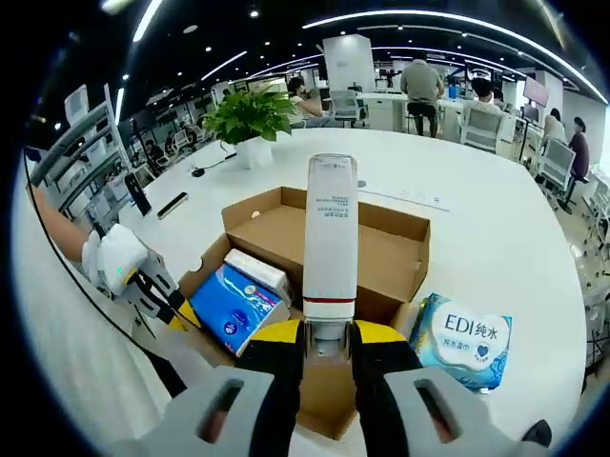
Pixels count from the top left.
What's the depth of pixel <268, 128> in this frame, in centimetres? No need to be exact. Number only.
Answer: 62
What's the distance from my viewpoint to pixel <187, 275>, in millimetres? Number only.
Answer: 250
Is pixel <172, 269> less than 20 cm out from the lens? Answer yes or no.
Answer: no
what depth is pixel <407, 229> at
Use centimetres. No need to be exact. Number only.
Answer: 30
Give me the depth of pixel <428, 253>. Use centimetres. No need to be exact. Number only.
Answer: 20
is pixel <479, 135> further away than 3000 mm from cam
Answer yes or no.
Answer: no
